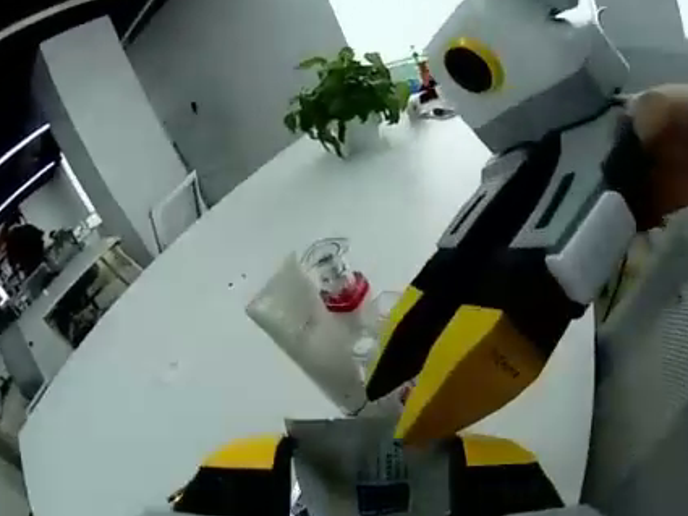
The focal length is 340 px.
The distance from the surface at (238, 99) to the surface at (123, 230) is one hundred fifty-five centimetres.
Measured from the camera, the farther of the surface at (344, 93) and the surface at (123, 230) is the surface at (123, 230).
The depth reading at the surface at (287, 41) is two hundred twenty-nine centimetres.
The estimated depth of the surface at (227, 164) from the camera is three hundred thirty-two centimetres.
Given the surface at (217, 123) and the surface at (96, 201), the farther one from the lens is the surface at (217, 123).
